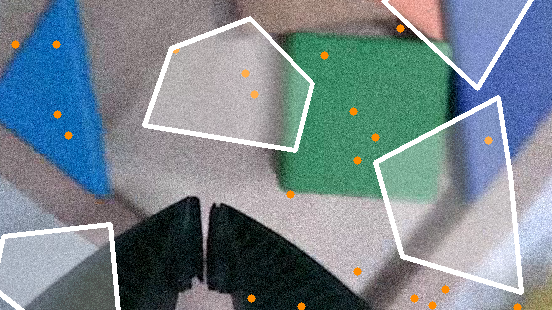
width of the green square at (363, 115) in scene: 3.7 centimetres
